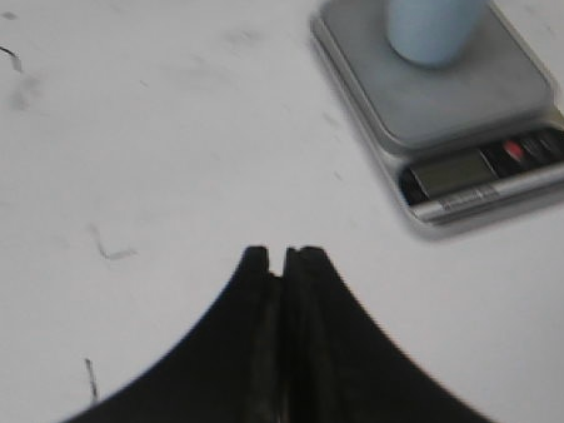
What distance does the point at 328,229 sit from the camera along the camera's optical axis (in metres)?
0.412

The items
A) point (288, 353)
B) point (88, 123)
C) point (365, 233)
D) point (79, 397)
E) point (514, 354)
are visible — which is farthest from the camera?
point (88, 123)

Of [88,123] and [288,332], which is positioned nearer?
[288,332]

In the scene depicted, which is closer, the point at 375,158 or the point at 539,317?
the point at 539,317

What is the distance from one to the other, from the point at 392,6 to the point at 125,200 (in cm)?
22.5

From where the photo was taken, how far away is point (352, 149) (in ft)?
1.465

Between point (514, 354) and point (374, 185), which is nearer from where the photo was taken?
point (514, 354)

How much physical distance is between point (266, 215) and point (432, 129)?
127 millimetres

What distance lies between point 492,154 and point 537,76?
0.074m

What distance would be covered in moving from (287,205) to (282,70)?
125 millimetres

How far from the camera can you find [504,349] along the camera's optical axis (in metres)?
0.378

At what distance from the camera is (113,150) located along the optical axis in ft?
1.428

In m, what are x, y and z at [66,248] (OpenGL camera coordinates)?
(-0.136, -0.023, -0.396)

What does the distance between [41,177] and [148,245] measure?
9.2 centimetres

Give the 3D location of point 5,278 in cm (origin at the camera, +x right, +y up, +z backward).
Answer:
(-16.8, -4.0, -38.4)

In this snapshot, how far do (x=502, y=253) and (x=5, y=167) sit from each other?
1.115 feet

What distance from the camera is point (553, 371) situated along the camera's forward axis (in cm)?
37.3

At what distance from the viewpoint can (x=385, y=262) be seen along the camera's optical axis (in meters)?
0.402

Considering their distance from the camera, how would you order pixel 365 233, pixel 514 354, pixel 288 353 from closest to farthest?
pixel 288 353, pixel 514 354, pixel 365 233

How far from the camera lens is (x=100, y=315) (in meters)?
0.376

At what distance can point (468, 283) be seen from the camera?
1.307 ft

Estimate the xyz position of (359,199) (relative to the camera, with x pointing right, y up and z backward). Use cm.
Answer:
(5.4, 0.8, -42.5)

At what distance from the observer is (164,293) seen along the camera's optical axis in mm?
384
